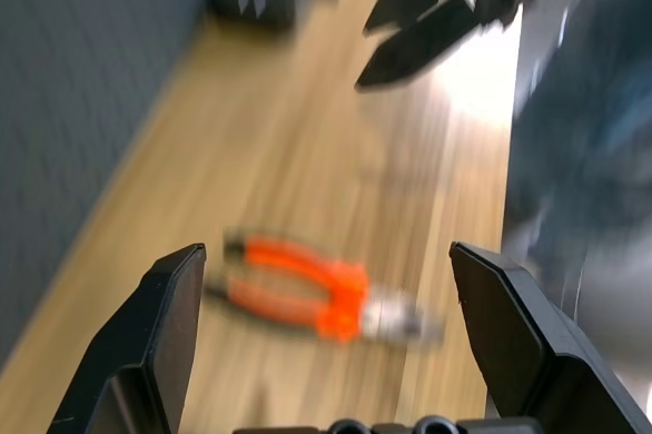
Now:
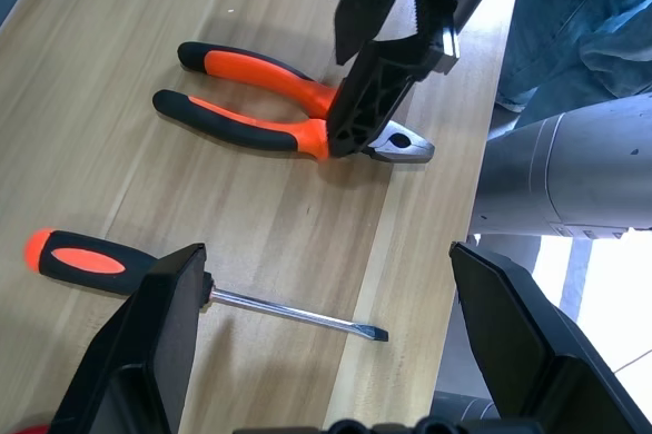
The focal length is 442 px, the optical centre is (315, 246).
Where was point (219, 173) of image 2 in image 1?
[252, 358]
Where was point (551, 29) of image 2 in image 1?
[554, 152]
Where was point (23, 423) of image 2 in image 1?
out of view
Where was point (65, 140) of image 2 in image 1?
hidden
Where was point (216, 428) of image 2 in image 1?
out of view
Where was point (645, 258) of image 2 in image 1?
out of view
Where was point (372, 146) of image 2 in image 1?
[387, 329]
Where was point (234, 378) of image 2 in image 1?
out of view
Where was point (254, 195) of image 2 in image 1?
[283, 379]
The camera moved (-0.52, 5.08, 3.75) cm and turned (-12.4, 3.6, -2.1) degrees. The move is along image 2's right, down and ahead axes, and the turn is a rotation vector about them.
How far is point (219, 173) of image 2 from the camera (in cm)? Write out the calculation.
Match in image 1: (252, 358)
Lens distortion: small
Without the rotation = (252, 358) rotated by (12.4, -3.6, 2.1) degrees = (223, 258)
Disparity in y = 258 − 173 = 85 px
Pixels from centre = 258 − 246 = 12 px
Depth = (focal length × move down − pixels from centre × move ahead) / disparity = (442 × 5.08 − 12 × 3.75) / 85 = (2245.36 − 45) / 85 = 2200.36 / 85 = 25.9 cm
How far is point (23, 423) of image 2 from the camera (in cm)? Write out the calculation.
Match in image 1: out of view, so can't triangulate
Depth ≈ 21.6 cm
